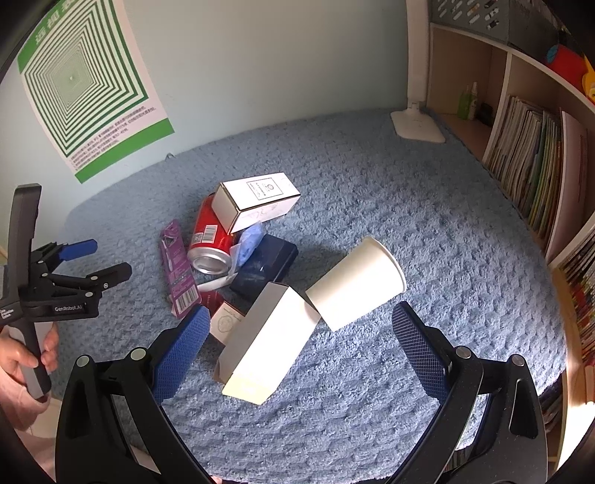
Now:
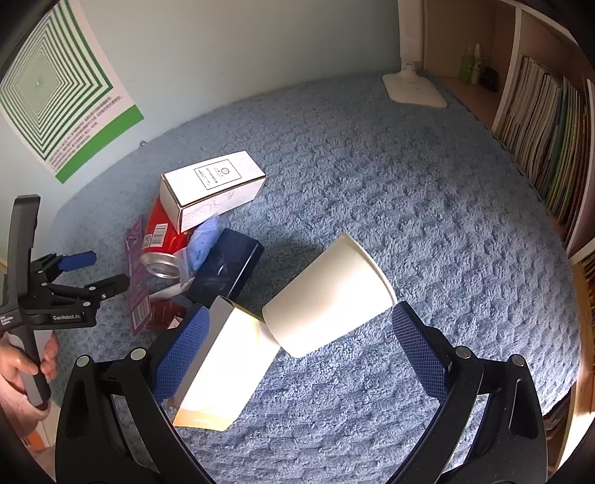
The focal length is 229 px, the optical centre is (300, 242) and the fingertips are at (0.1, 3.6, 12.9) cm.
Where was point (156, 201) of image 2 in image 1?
[202, 206]
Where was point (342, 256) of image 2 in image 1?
[367, 252]
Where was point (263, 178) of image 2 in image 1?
[298, 196]
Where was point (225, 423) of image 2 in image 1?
[260, 400]
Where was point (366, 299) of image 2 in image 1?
[382, 285]
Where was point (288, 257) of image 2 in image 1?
[319, 259]
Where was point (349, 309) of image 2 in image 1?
[369, 293]
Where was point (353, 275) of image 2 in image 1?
[376, 265]
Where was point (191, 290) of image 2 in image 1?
[233, 284]
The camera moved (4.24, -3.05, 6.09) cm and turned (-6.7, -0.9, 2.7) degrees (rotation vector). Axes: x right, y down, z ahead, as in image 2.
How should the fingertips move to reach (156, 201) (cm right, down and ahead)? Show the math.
Same point in image 1: (202, 206)
Lens distortion: too large to triangulate
Estimated depth ≈ 24.3 cm
Right of the camera ≈ -18.2 cm
Down from the camera ≈ -5.2 cm
Offset = (right, down, depth) − fingertips = (-18.2, -5.2, 24.3) − (0.1, 3.6, 12.9) = (-18.3, -8.8, 11.4) cm
Would closing now pinch that exact spot? no
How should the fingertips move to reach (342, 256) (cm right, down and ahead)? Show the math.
Same point in image 1: (367, 252)
Lens distortion: small
Without the rotation = (367, 252) rotated by (6.7, 0.9, -2.7) degrees = (371, 222)
Parallax in y = 222 − 256 = -34 px
Pixels from centre = 222 − 242 = -20 px
Depth = (focal length × move down − pixels from centre × move ahead) ÷ parallax = (229 × (-3.05) − (-20) × 6.09) ÷ (-34) = (-698.45 − (-121.8)) ÷ (-34) = -576.65 ÷ (-34) = 17.0 cm
Right of the camera = (x − centre x) × depth ÷ focal length = (342 − 300) × 17.0 ÷ 229 = 3.1 cm
Down from the camera = (y − centre y) × depth ÷ focal length = (256 − 242) × 17.0 ÷ 229 = 1.0 cm
Offset = (right, down, depth) − fingertips = (3.1, 1.0, 17.0) − (0.1, 3.6, 12.9) = (3.0, -2.6, 4.1) cm
Would closing now pinch that exact spot? no
